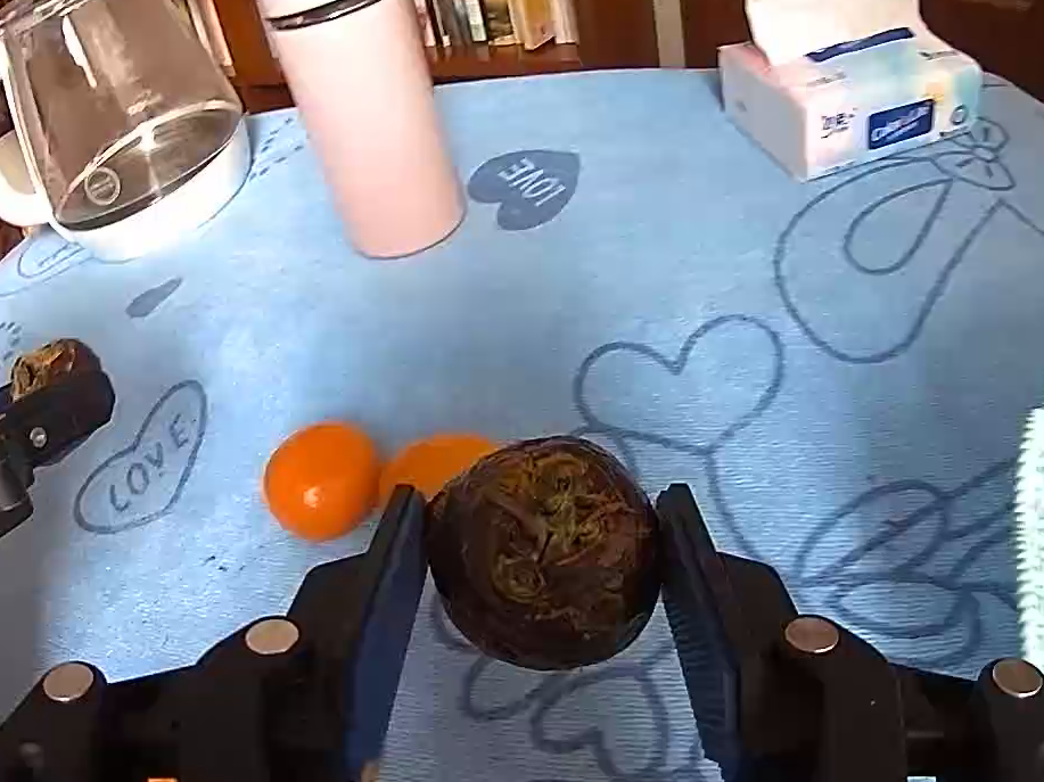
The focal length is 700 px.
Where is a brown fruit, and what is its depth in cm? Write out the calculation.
Location: (540, 541)
Edge pixels: (438, 592), (654, 520)
Span in pixels = √((654 − 438)² + (592 − 520)²) = 228 px
True span ≈ 3.7 cm
Distance from the camera = focal length × true span / span in pixels = 700 × 3.7 / 228 = 11.4 cm
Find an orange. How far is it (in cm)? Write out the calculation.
Location: (325, 469)
Edge pixels: (320, 422), (320, 540)
Span in pixels = 540 − 422 = 118 px
True span ≈ 3.8 cm
Distance from the camera = focal length × true span / span in pixels = 700 × 3.8 / 118 = 22.5 cm
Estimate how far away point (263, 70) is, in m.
1.347
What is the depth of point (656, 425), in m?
0.232
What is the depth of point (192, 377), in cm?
29.2
